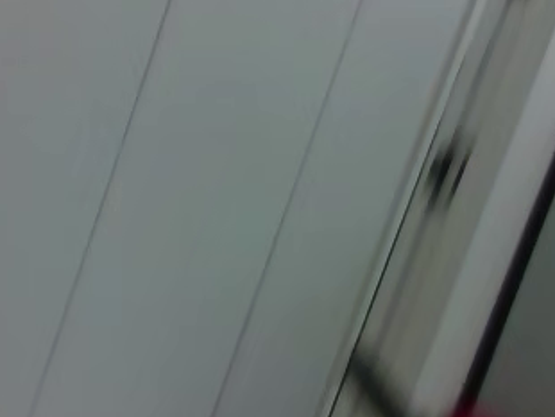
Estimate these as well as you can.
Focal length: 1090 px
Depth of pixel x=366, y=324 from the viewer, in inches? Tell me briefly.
The distance from the camera to pixel x=366, y=324 is 61.0 in.
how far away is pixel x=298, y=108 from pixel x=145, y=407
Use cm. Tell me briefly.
Taking depth into account, pixel x=145, y=407 and pixel x=298, y=108 are 31.5 cm apart.
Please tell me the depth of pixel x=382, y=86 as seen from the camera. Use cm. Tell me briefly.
The depth of pixel x=382, y=86 is 125.1 cm.
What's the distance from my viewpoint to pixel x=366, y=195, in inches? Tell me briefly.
From the viewpoint of this photo, pixel x=366, y=195 is 52.8 in away.
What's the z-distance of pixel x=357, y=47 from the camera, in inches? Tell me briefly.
Pixel x=357, y=47 lies at roughly 44.5 in from the camera.
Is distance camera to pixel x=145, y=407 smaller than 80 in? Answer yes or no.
yes
